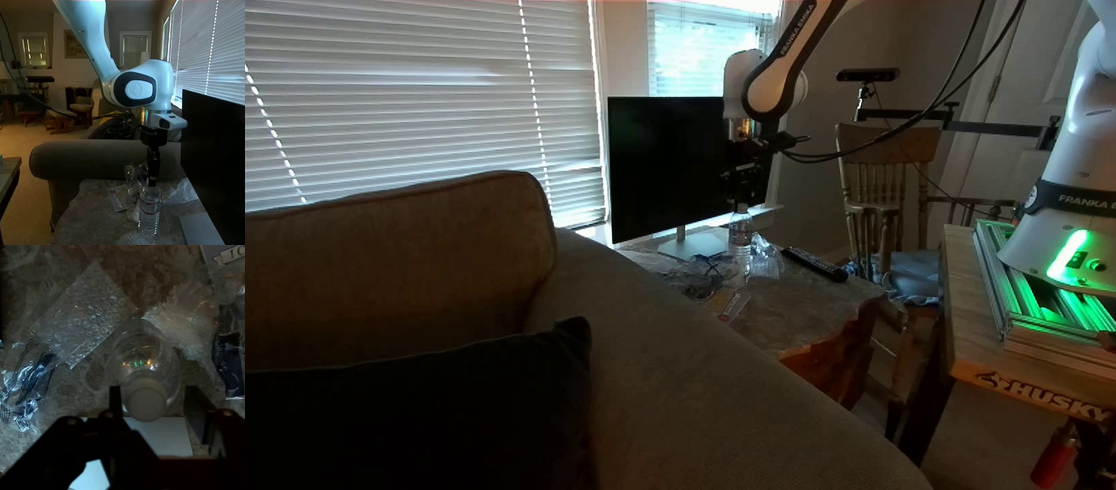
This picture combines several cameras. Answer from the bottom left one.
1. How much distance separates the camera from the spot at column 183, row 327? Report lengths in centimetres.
27.5
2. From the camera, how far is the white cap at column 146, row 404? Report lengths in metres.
0.165
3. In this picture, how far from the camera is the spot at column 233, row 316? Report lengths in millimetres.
258
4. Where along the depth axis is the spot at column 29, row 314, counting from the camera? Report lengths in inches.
13.5
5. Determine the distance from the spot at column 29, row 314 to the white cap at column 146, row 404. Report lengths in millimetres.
249
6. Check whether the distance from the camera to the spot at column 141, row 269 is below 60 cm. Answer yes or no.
Yes.
